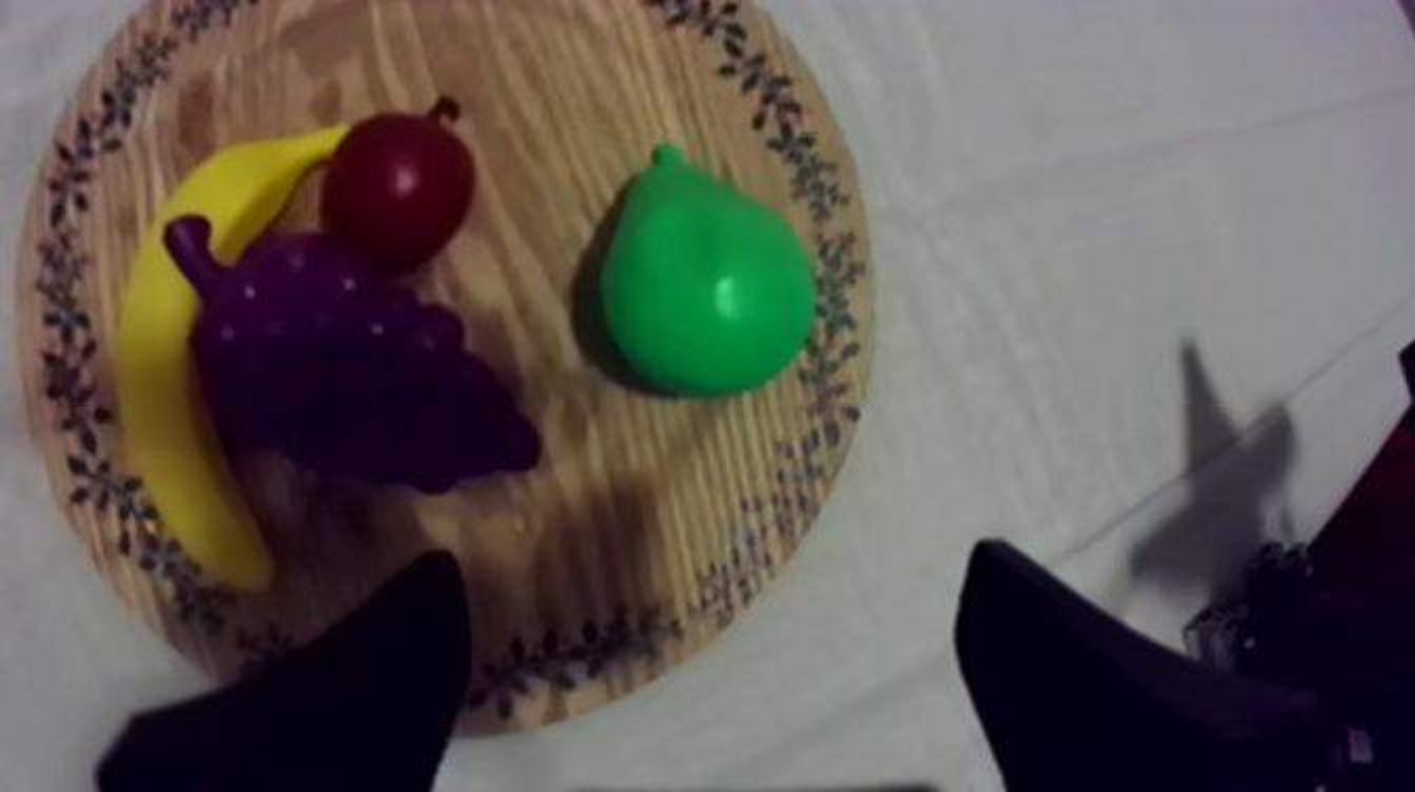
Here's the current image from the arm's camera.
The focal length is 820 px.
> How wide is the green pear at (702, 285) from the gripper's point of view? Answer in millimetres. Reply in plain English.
It measures about 70 millimeters.
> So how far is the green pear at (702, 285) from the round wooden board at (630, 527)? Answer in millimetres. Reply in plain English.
Close to 98 millimeters.
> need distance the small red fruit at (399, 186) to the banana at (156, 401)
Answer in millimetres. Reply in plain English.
Around 101 millimeters, point to point.
